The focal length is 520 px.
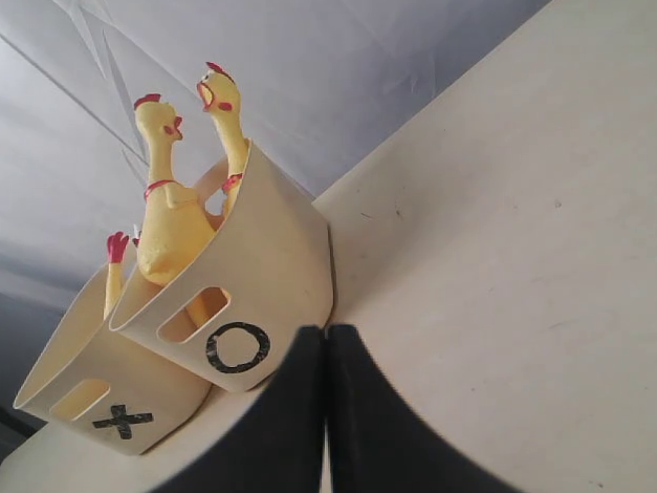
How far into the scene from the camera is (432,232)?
47.6cm

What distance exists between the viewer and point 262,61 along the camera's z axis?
73.2 cm

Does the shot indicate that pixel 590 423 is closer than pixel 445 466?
No

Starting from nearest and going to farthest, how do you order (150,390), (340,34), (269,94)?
(150,390)
(340,34)
(269,94)

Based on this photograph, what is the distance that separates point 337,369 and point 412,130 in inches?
22.95

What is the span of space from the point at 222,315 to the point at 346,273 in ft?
0.466

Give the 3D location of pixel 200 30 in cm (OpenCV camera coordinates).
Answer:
(-17.8, -29.9, 70.9)

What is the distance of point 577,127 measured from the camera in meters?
0.424

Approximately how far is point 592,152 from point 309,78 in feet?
1.493

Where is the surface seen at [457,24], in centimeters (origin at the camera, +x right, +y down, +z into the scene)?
(17.6, -30.4, 70.0)

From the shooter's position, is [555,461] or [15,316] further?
[15,316]

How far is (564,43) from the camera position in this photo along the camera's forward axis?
518 millimetres

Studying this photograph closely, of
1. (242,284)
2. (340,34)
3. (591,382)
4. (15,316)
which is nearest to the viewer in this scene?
(591,382)

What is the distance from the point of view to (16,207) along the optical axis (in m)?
0.889

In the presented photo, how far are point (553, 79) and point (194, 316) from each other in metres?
0.442

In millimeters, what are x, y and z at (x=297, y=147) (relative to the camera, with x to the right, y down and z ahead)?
(-50, -157, 813)

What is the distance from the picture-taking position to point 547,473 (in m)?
0.273

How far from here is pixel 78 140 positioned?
0.810m

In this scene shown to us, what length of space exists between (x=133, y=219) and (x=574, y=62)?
0.717 metres

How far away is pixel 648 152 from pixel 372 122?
47.4 centimetres

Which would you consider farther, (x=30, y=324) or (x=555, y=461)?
(x=30, y=324)

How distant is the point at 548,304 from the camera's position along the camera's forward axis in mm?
336

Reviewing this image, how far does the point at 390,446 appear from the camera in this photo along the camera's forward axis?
0.071m
